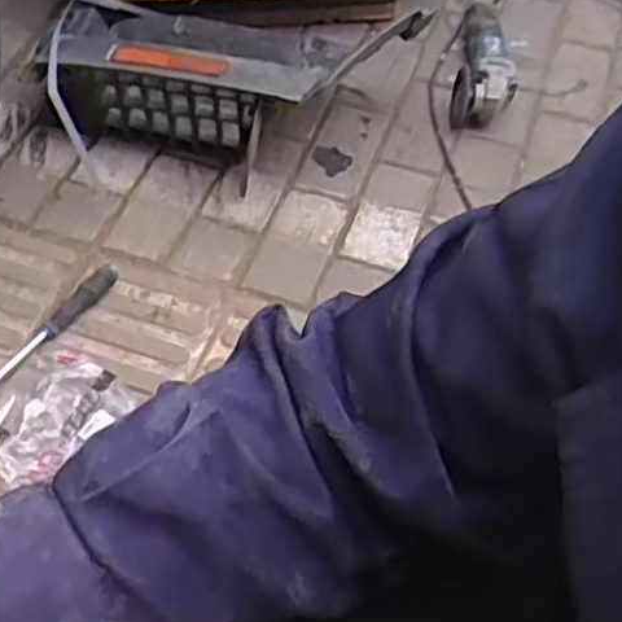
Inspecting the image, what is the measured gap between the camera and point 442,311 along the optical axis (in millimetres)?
342

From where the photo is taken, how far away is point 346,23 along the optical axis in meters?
1.453

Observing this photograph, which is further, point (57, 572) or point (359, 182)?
point (359, 182)

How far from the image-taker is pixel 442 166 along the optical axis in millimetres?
1278

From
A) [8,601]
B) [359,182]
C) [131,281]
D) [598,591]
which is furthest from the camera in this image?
[359,182]

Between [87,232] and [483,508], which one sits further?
[87,232]

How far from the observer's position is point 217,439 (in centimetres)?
34.7

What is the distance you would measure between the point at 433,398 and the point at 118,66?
954mm

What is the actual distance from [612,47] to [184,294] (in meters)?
0.829

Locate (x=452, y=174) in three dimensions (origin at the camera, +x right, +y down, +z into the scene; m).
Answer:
(0.198, -0.191, 1.274)

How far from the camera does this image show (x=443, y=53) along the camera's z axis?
56.44 inches

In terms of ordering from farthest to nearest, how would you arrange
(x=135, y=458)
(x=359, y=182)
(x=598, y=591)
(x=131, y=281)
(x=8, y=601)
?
1. (x=359, y=182)
2. (x=131, y=281)
3. (x=135, y=458)
4. (x=8, y=601)
5. (x=598, y=591)

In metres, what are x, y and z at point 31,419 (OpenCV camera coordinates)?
(-0.303, 0.117, 0.985)

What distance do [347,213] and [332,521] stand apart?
900 mm

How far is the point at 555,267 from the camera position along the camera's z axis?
0.292 m

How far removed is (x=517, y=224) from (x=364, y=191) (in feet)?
3.081

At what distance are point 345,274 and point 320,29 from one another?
1.499ft

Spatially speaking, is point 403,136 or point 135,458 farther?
point 403,136

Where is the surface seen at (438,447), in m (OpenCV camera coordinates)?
(0.048, 0.051, 0.340)

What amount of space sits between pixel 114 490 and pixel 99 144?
1.028 meters

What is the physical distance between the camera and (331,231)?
3.965ft

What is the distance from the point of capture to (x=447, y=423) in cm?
33.5

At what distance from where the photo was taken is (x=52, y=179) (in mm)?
1278
